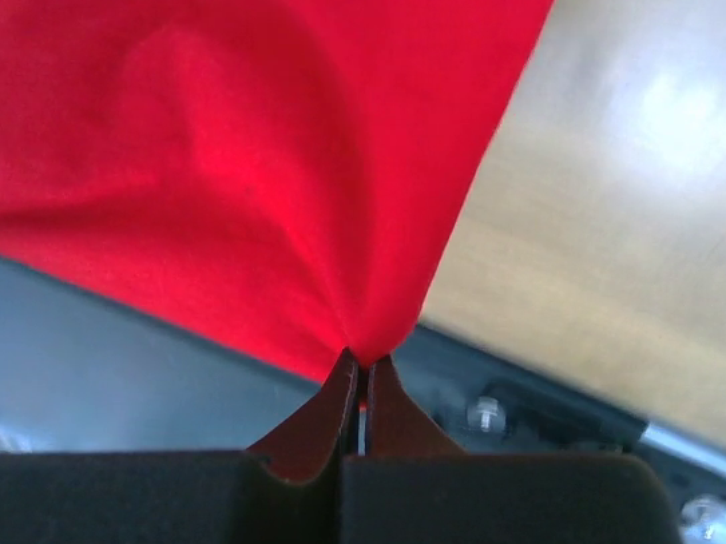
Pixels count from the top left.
Judging from the image, how far is the surface at (x=211, y=501) from the surface at (x=504, y=372) in millimeters?
350 mm
Range to the surface at (x=595, y=394) in millimeters?
350 mm
Measured from the camera, is the surface at (x=67, y=369) farther than the surface at (x=504, y=372)? Answer yes or no.
yes
